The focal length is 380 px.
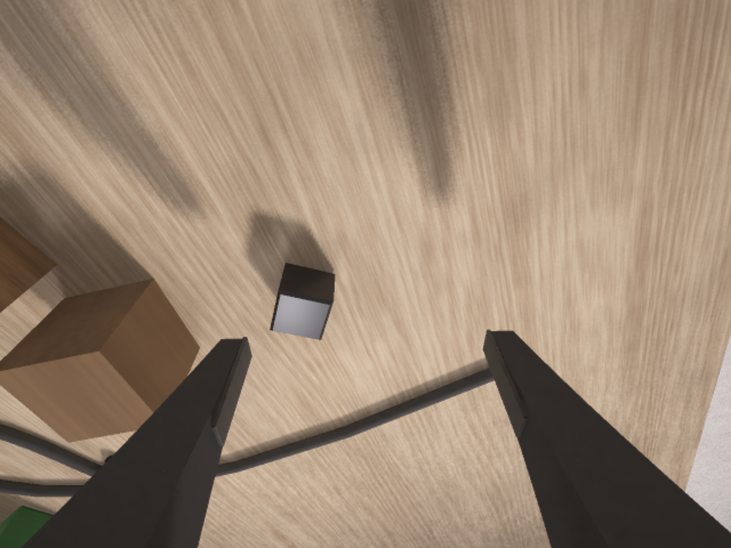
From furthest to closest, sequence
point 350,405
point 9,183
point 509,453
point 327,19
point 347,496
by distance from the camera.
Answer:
point 347,496 → point 509,453 → point 350,405 → point 9,183 → point 327,19

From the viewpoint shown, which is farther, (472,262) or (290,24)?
(472,262)

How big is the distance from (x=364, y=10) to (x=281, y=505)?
0.267 meters

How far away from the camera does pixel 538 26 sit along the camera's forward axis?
102 mm

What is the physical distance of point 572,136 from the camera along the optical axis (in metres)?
0.118

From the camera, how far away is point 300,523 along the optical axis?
0.258 m

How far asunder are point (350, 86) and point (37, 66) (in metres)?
0.085

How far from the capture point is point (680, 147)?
0.121 m

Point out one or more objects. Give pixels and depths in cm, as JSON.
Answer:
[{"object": "block", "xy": [303, 301], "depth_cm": 12.7}]

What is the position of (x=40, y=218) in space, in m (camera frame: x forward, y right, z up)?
(0.127, -0.110, 0.019)

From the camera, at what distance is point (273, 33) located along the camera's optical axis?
0.329ft

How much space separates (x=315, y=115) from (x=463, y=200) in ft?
0.182

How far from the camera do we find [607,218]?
13.5 cm

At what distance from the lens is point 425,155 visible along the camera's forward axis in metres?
0.120

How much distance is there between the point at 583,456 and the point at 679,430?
19.2cm

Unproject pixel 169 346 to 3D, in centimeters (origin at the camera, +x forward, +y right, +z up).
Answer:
(14.3, -7.4, -2.7)

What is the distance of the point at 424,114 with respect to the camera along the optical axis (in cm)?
11.3

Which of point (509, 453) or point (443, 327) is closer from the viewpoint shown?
point (443, 327)
